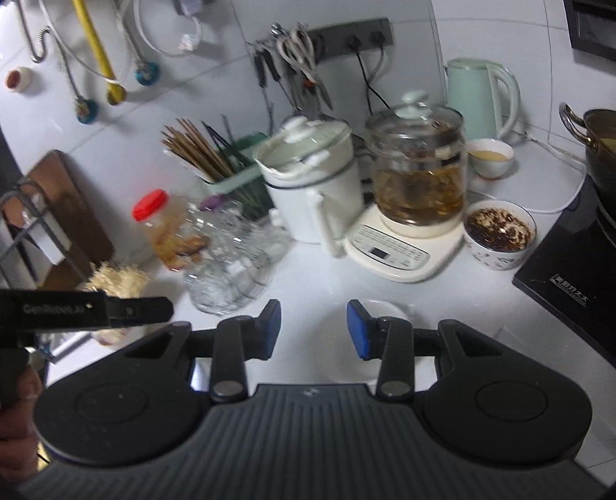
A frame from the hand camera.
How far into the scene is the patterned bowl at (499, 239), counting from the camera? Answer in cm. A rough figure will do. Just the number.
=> 39
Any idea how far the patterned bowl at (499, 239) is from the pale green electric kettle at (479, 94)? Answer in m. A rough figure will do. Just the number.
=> 0.37
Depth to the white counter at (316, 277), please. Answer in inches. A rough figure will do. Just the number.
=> 19
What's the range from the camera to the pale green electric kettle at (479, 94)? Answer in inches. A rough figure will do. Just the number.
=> 20
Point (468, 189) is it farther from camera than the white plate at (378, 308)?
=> Yes
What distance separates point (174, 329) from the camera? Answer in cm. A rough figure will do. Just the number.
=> 8
